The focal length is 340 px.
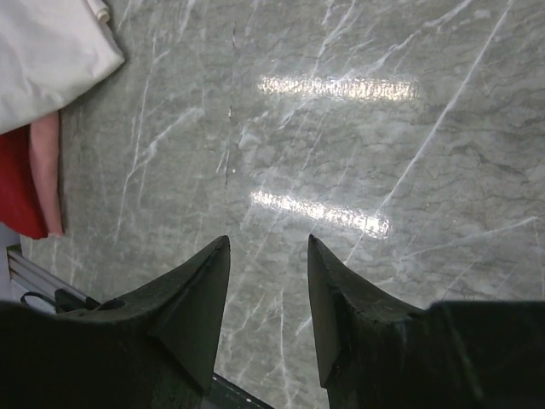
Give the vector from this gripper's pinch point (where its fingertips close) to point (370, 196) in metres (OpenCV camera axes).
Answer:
(0.079, -0.023, 0.118)

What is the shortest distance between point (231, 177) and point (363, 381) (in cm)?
29.1

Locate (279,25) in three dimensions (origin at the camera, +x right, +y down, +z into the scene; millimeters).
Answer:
(0, -150, 280)

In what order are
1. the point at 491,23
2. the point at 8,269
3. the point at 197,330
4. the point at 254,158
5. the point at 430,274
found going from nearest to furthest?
the point at 197,330, the point at 491,23, the point at 430,274, the point at 254,158, the point at 8,269

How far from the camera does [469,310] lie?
33 millimetres

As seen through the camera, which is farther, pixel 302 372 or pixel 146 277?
pixel 146 277

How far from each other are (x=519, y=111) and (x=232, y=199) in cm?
24.7

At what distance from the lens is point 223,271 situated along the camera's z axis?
133mm

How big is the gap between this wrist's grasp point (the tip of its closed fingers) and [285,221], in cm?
16.5

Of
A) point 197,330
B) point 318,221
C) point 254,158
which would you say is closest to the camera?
point 197,330

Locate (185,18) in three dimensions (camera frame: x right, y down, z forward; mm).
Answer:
(-94, -184, 331)

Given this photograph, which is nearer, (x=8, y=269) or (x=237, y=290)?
(x=237, y=290)

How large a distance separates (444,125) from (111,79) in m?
0.38

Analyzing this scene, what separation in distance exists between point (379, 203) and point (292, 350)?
0.589ft

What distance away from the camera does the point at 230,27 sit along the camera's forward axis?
30.6 centimetres

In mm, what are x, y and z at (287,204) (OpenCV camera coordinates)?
(7, 2, 309)

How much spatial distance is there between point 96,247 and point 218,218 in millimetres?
257

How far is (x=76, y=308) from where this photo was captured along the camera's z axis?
0.55 m

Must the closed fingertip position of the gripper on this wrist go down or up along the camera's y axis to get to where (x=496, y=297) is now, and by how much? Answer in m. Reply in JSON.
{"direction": "down", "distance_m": 0.049}

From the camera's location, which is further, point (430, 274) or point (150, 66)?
point (150, 66)

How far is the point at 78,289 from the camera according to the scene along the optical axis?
1.814 ft

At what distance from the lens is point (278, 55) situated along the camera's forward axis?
0.29 metres

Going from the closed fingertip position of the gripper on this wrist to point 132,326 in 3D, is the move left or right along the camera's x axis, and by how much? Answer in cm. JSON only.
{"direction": "left", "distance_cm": 1.9}

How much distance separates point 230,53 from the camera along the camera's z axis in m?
0.31

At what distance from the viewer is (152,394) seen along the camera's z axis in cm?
6.8

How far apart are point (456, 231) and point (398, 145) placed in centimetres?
7.5

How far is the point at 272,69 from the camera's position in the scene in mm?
292
